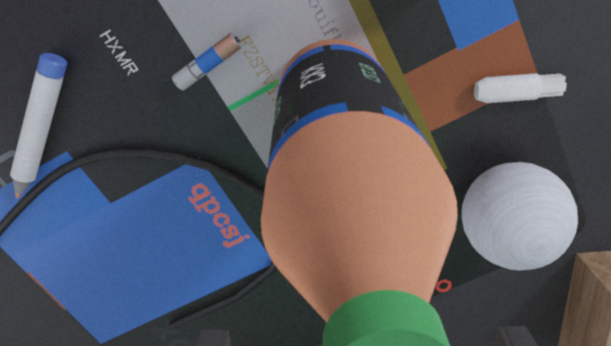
What distance is the bottle at (357, 209) from the camera at? [centimetres] Leave out the unit.
13.7
What depth would a depth sensor at the camera report for the ball at (519, 215)? [centimetres] Leave out the unit.
27.3
From this vantage point, how far off is the plug at (518, 87)? [centimetres] Leave out the unit.
29.0
How far does the camera sit from the marker at (37, 120)? [centimetres] Leave out the unit.
29.4
Length of the straight line joining the bottle at (357, 209) and the battery at (206, 61)? [centimetres] Leave out the unit.
17.8
